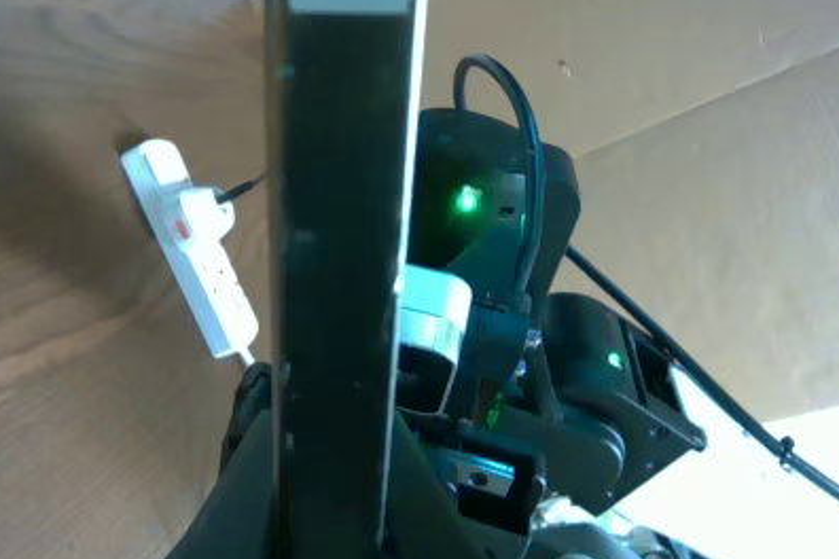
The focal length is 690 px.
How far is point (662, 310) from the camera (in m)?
0.888
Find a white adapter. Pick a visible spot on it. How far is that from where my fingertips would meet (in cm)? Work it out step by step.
Where the fingertips would meet: pixel (326, 447), depth ≈ 9.5 cm
White adapter: pixel (189, 217), depth ≈ 58.8 cm
Ahead = object depth - fingertip depth = 58.8 - 9.5 = 49.3 cm
Right of the fingertips ≈ -12.2 cm
Down from the fingertips ≈ -2.3 cm
Distance = √(ahead² + right² + down²) = √(49.3² + (-12.2)² + (-2.3)²) = 50.8 cm
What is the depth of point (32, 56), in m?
0.568
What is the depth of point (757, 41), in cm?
80.4
